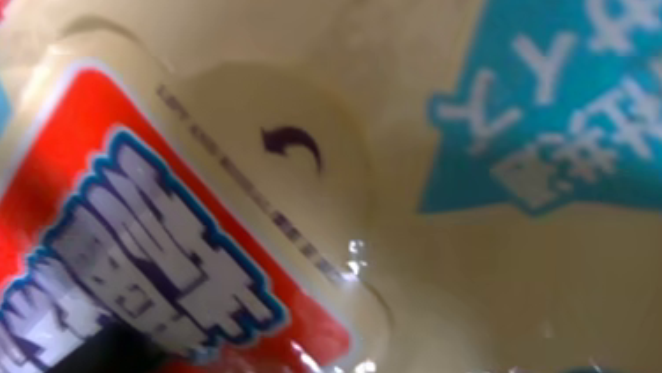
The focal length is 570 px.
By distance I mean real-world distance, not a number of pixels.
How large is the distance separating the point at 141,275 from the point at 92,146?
0.018m

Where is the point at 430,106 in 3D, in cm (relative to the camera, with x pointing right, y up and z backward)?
(1.0, 0.8, -5.7)

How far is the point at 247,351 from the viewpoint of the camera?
74 mm

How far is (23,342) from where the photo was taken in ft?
0.287

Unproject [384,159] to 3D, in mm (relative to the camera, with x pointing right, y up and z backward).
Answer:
(6, 3, -60)

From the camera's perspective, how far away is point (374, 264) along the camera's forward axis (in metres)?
0.065

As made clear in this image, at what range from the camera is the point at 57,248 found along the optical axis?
0.256 feet

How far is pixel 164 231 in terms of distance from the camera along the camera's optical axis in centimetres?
7.0

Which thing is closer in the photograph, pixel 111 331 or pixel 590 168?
pixel 590 168

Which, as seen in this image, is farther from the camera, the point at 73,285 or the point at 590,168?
the point at 73,285

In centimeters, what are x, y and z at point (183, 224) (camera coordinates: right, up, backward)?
(-1.8, -0.4, -6.9)

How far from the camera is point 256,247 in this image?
0.067 metres

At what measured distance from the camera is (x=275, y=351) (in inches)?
2.87

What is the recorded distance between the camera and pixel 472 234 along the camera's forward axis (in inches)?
2.40

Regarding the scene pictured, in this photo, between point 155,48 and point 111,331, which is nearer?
point 155,48

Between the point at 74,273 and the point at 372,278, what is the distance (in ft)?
0.138

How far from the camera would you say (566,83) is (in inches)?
2.10

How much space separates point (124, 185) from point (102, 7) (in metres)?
0.021

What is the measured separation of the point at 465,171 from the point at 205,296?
0.118 ft

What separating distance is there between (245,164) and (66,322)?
0.041m

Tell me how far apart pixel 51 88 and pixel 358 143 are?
39mm
